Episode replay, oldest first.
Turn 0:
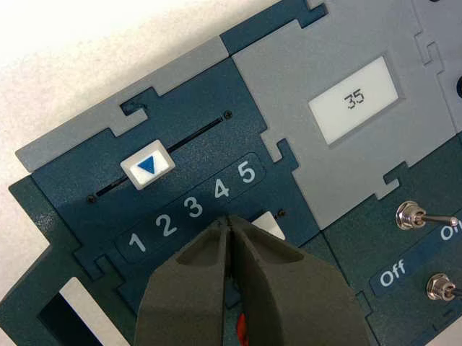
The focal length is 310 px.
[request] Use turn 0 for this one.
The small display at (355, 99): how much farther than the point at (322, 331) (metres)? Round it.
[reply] 0.10 m
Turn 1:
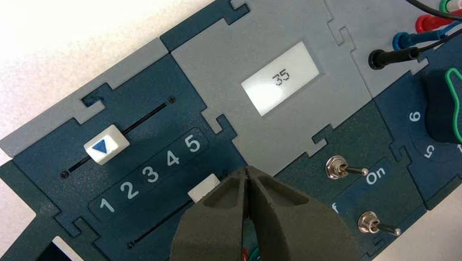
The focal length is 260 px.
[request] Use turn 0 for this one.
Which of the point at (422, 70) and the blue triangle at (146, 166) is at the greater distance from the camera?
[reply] the point at (422, 70)
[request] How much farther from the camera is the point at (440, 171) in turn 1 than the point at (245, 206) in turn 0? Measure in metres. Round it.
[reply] 0.05 m
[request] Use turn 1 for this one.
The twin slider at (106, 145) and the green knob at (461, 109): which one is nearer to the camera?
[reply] the twin slider
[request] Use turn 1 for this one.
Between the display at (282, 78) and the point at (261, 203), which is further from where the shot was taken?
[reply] the display at (282, 78)
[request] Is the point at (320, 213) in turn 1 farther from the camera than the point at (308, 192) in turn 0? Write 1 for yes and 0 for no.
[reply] 0
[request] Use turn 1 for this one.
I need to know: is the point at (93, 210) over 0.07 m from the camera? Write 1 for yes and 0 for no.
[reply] 1
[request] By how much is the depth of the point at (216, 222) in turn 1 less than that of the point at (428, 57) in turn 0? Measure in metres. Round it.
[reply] 0.10 m
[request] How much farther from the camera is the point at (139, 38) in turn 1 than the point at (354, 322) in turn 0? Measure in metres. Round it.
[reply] 0.15 m
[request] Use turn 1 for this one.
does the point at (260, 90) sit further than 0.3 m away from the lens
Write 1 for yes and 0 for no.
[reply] 0
